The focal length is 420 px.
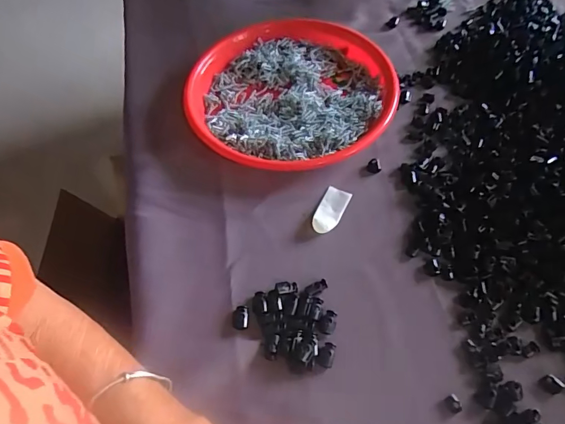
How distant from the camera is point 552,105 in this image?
1.416 feet

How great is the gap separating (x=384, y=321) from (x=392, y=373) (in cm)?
4.5

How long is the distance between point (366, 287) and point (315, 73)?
0.937 ft

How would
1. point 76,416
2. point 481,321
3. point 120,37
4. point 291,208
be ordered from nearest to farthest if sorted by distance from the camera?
point 76,416, point 481,321, point 291,208, point 120,37

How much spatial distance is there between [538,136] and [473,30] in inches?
8.06

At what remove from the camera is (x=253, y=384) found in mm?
340

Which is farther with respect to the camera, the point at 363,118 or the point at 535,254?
the point at 363,118

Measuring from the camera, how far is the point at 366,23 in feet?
1.901

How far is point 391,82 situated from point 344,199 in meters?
0.154

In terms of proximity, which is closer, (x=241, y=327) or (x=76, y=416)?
(x=76, y=416)

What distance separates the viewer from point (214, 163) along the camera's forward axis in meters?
0.482

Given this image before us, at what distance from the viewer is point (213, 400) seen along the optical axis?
33.5 centimetres

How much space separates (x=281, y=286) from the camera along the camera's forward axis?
14.78 inches

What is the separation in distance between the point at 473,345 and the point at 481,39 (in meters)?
0.386

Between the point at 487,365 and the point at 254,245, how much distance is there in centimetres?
23.4

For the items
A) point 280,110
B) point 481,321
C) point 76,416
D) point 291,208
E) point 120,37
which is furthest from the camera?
point 120,37

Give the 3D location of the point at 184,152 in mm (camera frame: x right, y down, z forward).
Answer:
(-110, -66, 493)

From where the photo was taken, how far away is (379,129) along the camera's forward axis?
441mm

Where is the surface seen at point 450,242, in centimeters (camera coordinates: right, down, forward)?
(16.0, 3.0, 38.5)

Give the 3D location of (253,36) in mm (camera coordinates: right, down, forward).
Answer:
(-35, -222, 558)

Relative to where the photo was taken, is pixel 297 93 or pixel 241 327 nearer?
pixel 241 327

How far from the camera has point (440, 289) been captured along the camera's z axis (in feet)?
1.213

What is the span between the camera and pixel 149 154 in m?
0.491
